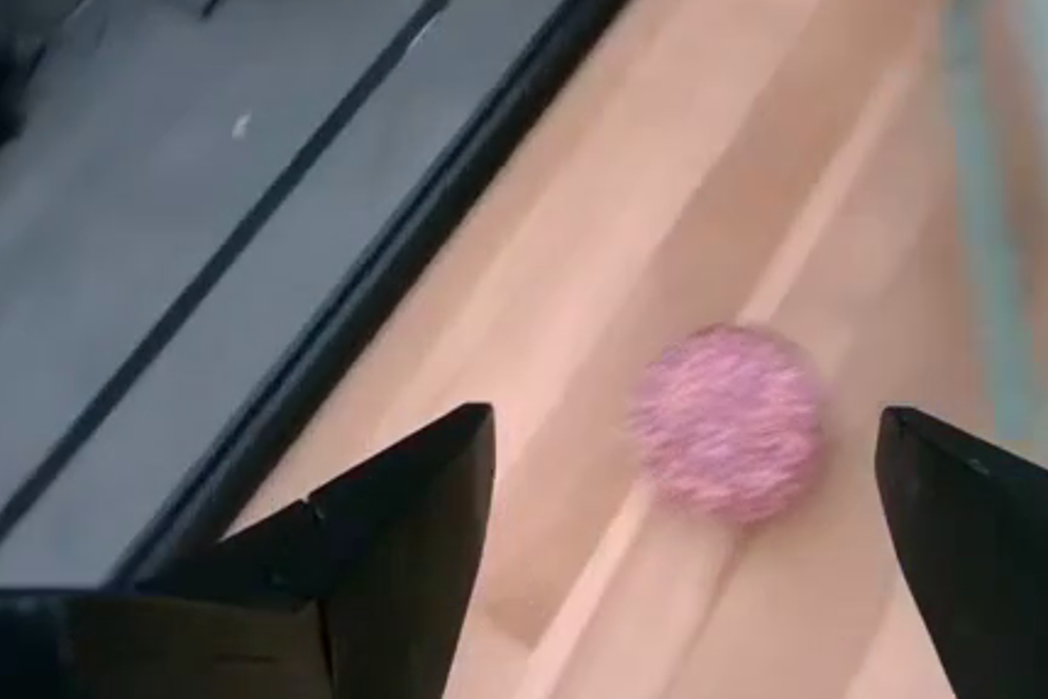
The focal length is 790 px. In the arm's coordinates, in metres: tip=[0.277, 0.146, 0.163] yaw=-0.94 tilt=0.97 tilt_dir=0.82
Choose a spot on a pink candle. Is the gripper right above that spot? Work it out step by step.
Pink candle: at (726, 421)
Going straight down, the gripper lands at: (790, 657)
Error right in the picture ≈ -0.008 m
Error up in the picture ≈ 0.063 m
Picture right, in the arm's axes = (cos(yaw), sin(yaw)) = (cos(-0.94), sin(-0.94)) = (0.590, -0.808)
Picture up, in the arm's axes = (-sin(yaw), cos(yaw)) = (0.808, 0.590)
Move = error right · picture right + error up · picture up = -0.008 · (0.590, -0.808) + 0.063 · (0.808, 0.590) = (0.046, 0.044) m
Target = tip + move = (0.277, 0.146) + (0.046, 0.044) = (0.323, 0.190) m
Distance to move = √(0.046² + 0.044²) = 0.064 m
Lined up (within 0.02 m)? 0.064 ≥ 0.02, so no
